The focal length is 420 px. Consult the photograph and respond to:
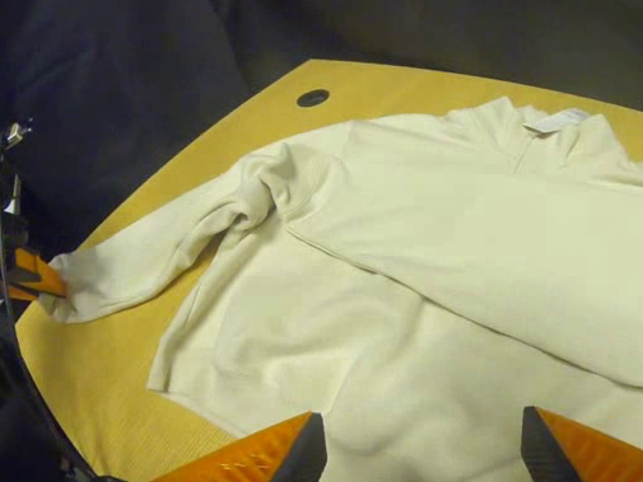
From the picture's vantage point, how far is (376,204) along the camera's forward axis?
16.32 inches

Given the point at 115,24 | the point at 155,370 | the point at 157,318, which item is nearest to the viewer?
the point at 155,370

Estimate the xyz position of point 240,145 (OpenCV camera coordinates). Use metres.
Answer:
(-0.130, -0.161, 0.603)

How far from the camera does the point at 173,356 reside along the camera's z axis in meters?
0.360

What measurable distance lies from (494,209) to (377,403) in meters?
0.230

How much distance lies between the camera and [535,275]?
11.43 inches

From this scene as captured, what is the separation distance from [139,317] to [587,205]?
1.609 feet

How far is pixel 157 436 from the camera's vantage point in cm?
31.7

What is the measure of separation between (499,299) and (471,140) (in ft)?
0.826

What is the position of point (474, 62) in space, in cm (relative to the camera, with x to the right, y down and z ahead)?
(22.3, -31.9, 54.8)

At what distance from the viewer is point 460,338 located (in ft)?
0.914

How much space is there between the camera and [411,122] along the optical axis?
50.2 cm

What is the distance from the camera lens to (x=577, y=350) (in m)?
0.236

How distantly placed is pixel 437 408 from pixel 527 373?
7.0 cm

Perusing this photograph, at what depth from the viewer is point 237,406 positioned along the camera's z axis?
0.307 meters

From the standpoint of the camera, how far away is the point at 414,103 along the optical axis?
55.2cm

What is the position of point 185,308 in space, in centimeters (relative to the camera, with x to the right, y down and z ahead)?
(-13.3, 7.1, 37.4)

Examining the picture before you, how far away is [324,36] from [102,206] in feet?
2.466

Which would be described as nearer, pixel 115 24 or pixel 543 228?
pixel 543 228

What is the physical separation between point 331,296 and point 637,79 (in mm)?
499

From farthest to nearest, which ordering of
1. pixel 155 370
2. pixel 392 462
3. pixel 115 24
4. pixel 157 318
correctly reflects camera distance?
pixel 115 24 > pixel 157 318 > pixel 155 370 > pixel 392 462

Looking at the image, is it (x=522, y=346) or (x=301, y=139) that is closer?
(x=522, y=346)

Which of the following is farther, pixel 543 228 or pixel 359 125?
pixel 359 125
